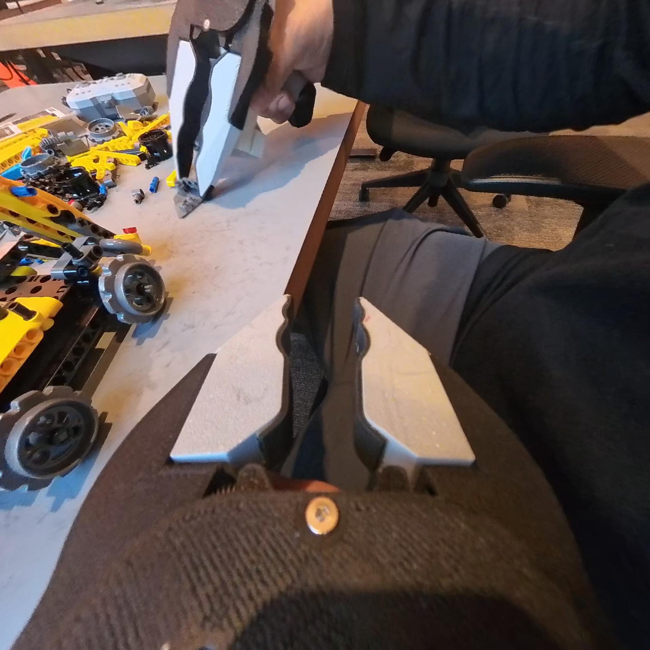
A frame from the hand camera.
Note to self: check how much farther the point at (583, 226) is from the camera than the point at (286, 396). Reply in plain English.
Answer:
It's 22.2 cm farther away.
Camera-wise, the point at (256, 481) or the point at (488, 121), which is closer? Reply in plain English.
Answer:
It's the point at (256, 481).
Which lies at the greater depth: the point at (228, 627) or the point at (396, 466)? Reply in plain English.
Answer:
The point at (396, 466), I'd say.
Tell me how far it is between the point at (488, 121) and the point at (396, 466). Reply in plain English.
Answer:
Straight line: 33.1 cm.
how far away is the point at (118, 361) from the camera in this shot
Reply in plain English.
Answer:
Close to 15.7 cm.
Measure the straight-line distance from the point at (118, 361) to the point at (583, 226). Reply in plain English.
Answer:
My estimate is 44.7 cm.
